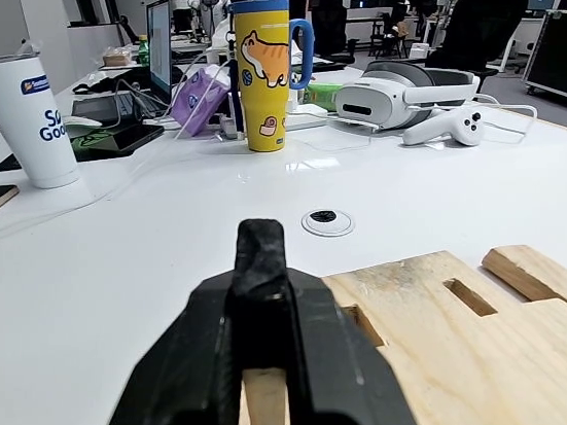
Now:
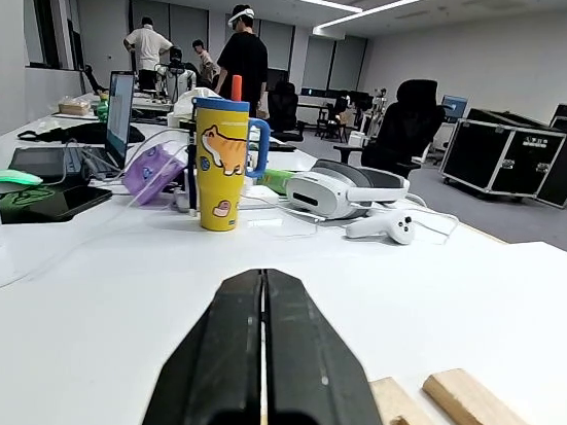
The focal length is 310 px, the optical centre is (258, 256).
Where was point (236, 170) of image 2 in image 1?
[279, 80]
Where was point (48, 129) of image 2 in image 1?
[98, 80]
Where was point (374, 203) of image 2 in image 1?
[436, 105]
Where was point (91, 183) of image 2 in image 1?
[143, 122]
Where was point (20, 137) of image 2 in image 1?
[75, 92]
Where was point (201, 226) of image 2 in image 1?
[249, 149]
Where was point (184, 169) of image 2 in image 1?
[228, 92]
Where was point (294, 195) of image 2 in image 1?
[345, 107]
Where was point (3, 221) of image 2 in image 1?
[77, 159]
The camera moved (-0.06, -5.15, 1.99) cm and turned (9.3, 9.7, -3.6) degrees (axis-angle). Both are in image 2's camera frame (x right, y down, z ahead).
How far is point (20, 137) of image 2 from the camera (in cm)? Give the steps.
Match in image 1: (75, 92)
Lens distortion: small
With the camera's turn undone = (75, 92) rotated by (-9.3, -9.7, 3.6) degrees = (24, 124)
Disparity in y = 124 - 137 = -13 px
Pixels from centre = 124 - 256 = -132 px
Depth = (focal length * move down - pixels from centre * move ahead) / disparity = (310 * (-5.15) - (-132) * 1.99) / (-13) = (-1596.5 - (-262.68)) / (-13) = -1333.82 / (-13) = 102.6 cm
